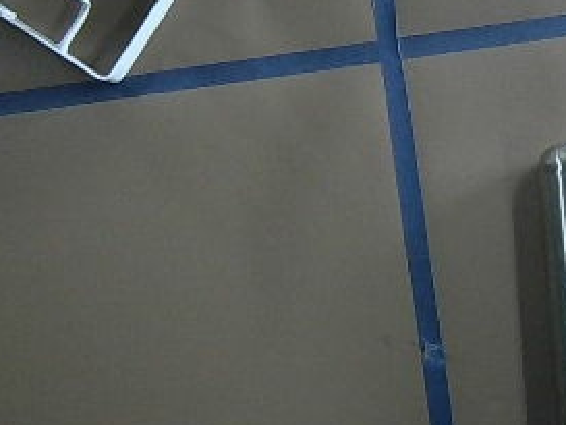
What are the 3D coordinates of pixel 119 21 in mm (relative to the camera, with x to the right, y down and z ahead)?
(-72, -85, 436)

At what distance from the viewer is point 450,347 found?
1.371ft

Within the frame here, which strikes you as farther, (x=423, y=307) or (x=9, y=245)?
(x=9, y=245)

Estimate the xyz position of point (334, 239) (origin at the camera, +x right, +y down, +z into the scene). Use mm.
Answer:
(23, 12, 425)

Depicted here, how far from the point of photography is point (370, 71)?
1.380ft

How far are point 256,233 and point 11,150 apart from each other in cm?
11.4

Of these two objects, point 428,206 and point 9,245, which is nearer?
point 428,206

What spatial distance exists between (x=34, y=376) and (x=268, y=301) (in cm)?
10.6

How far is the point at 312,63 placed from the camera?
0.425 metres

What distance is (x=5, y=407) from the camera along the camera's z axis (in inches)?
17.65

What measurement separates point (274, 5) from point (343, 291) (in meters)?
0.130

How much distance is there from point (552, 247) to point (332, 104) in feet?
0.373

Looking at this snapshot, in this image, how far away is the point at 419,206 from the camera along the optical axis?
419 mm

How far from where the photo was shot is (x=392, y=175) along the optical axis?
420 mm

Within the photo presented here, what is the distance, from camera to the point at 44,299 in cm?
44.5

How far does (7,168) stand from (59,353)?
0.084 m

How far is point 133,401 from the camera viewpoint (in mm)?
440

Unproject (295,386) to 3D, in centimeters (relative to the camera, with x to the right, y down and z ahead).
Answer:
(0.6, 7.5, 42.9)

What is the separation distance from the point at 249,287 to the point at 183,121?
0.078m

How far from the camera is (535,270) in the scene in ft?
1.350
